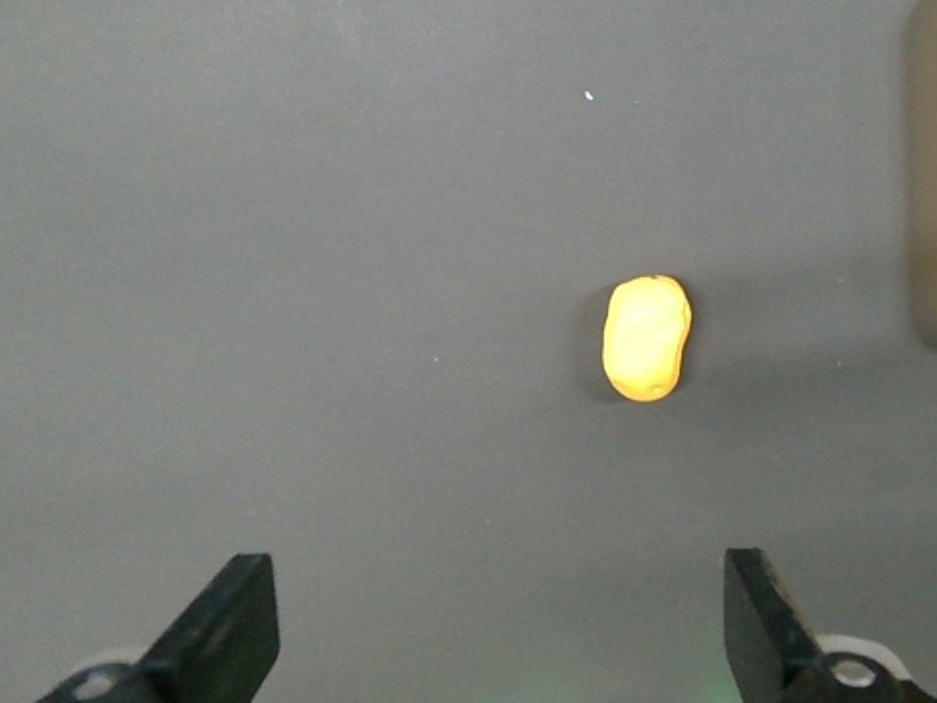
Prompt: Say the depth of the potato.
Response: 21 in

Prompt: Determine whether the potato is narrower than 1.3 in. True or false?
Response: false

Prompt: how big is the potato lengthwise
Response: 4 in

